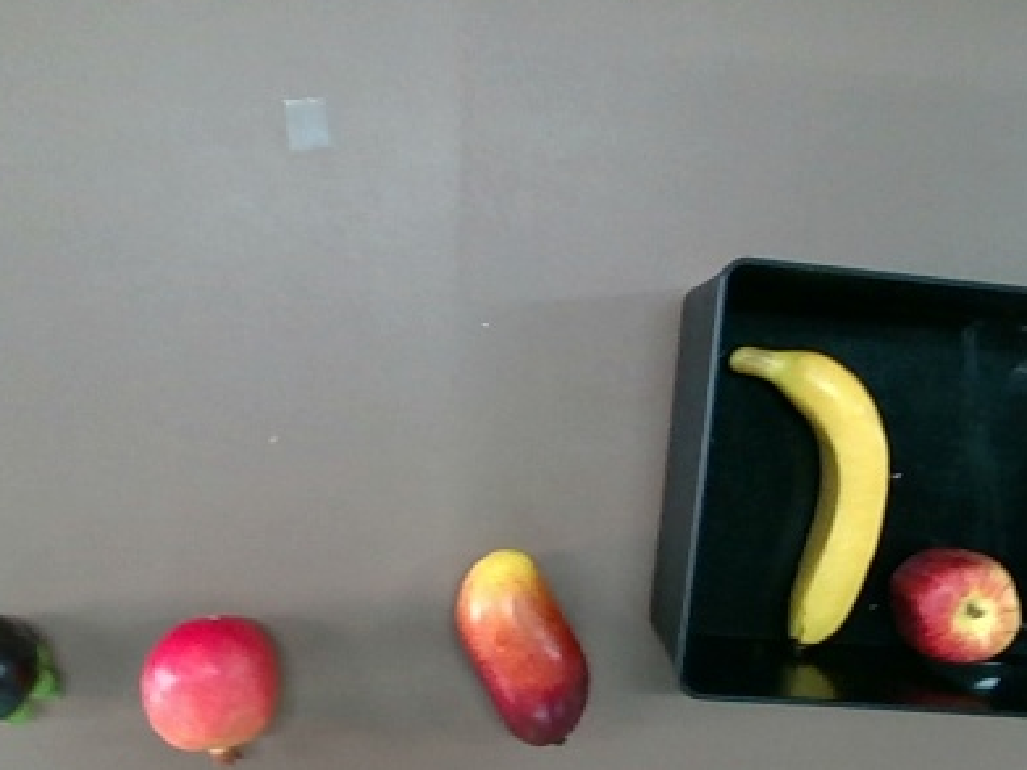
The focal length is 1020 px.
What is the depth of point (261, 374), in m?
0.62
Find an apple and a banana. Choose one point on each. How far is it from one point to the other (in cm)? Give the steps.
Apple: pixel (954, 595), depth ~ 59.8 cm
Banana: pixel (812, 382), depth ~ 61.2 cm
Difference across the image ~ 14.9 cm
Depth difference = 61.2 - 59.8 = 1.4 cm
Total distance = sqrt(difference across the image**2 + depth difference**2) = sqrt(14.9**2 + 1.4**2) = 15.0 cm
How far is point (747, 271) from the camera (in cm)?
55.9
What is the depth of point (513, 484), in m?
0.64
